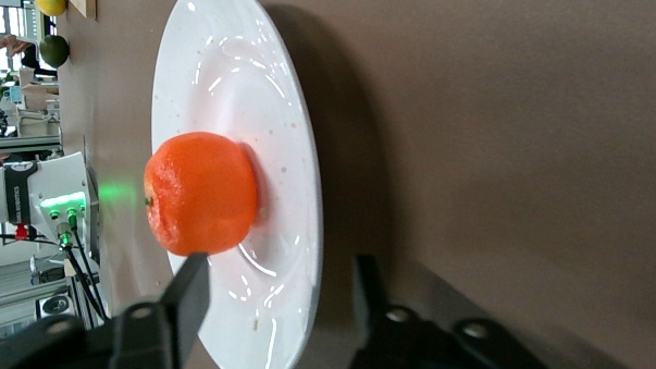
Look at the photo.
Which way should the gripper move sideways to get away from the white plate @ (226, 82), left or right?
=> right
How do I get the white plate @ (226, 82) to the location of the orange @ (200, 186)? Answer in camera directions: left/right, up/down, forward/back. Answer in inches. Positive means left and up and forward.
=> (0.2, -2.4, -2.0)
